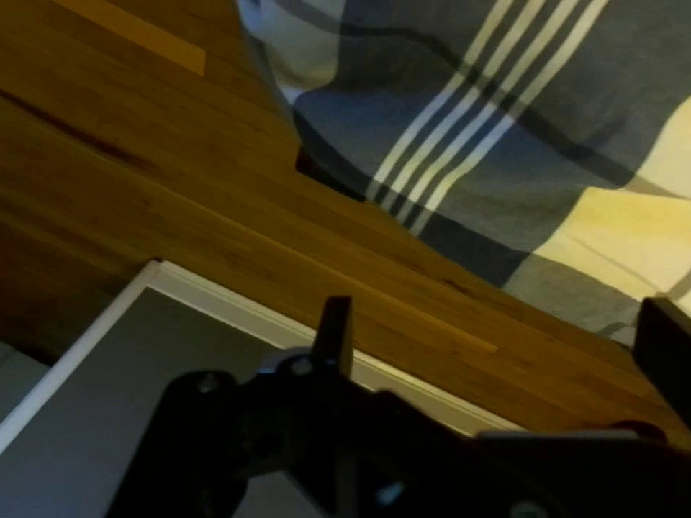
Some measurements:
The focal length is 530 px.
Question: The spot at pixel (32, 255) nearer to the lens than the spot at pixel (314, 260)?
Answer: no

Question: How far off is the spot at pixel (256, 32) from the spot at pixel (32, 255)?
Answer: about 1.96 m

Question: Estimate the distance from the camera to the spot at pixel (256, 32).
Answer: about 0.28 m

